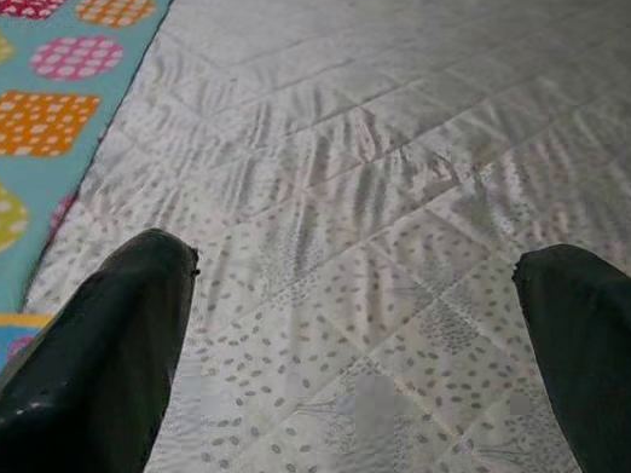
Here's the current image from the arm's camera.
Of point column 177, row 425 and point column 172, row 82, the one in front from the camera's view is point column 177, row 425.
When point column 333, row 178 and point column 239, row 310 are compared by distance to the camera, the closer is point column 239, row 310.
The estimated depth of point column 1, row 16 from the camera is 0.790 m.
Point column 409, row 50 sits 0.820 m from the camera.
